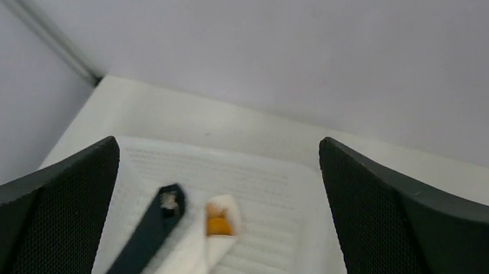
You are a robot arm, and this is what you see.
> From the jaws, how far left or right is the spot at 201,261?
Around 2.7 centimetres left.
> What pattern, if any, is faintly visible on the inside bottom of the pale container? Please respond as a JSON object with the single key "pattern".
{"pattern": "faint parallel lines"}
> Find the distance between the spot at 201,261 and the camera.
Close to 44.8 centimetres.
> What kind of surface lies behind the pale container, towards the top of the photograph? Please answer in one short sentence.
A plain, pale greyish wall stands behind the container.
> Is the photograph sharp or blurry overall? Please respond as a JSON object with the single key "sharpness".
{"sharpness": "blurry"}
